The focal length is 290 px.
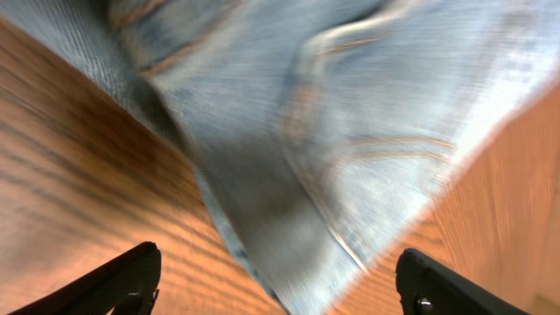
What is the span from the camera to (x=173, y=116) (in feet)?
0.390

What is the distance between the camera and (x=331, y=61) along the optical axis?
15.1cm

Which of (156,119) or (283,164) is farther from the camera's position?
(283,164)

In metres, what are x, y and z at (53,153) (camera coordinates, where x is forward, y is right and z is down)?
(0.103, -0.083, -0.002)

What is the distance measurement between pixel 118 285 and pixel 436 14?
0.717ft

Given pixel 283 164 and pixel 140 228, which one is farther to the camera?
pixel 283 164

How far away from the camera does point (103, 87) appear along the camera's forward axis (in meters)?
0.103

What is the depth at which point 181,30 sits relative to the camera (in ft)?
0.361

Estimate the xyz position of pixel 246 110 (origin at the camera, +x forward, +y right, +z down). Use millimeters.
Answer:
(135, -16, -23)

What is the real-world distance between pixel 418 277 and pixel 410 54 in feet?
0.491

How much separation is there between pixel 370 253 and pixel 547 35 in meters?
0.270

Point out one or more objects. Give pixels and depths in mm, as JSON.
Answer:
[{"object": "blurred jeans", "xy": [332, 131], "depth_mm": 167}]

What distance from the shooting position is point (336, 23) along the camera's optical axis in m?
0.145

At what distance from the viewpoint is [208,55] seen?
0.388ft

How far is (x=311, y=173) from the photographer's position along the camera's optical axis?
170 mm

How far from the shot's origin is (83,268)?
0.402 ft

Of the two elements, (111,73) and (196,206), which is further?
(196,206)

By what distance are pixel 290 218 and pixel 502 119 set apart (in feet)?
0.854
